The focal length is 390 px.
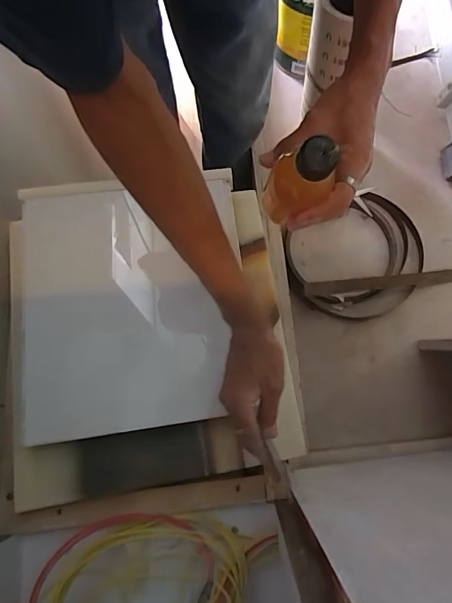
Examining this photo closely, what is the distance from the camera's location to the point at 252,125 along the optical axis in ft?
2.315

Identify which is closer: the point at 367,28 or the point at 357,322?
the point at 367,28

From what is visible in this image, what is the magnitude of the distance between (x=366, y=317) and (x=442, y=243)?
21.7 cm

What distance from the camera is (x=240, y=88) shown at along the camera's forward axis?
2.103 feet

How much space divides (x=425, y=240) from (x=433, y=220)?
2.08 inches

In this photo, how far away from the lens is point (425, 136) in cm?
80.7

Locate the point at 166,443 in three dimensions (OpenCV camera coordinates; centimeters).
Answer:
(-7.0, 17.3, 48.3)

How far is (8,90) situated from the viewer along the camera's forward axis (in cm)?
60.9

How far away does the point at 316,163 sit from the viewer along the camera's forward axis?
0.288m

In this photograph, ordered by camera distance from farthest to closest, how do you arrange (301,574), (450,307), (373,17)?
(450,307)
(373,17)
(301,574)

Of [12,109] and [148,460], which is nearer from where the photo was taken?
[148,460]

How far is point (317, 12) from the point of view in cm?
55.0

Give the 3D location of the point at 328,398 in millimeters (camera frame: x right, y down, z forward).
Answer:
(176, 166, 650)

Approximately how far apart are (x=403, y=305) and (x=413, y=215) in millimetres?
208

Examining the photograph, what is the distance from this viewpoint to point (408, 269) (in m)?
0.718

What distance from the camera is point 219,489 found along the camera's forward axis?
1.577ft

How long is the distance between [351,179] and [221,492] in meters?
0.387

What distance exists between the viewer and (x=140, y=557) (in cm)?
47.1

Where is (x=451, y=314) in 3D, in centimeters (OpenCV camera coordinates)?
(42.2, 2.4, 69.9)

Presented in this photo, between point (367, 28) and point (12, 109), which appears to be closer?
point (367, 28)

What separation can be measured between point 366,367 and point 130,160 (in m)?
0.531

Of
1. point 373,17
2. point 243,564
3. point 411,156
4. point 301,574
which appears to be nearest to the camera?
point 301,574

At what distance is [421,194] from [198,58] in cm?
50.3
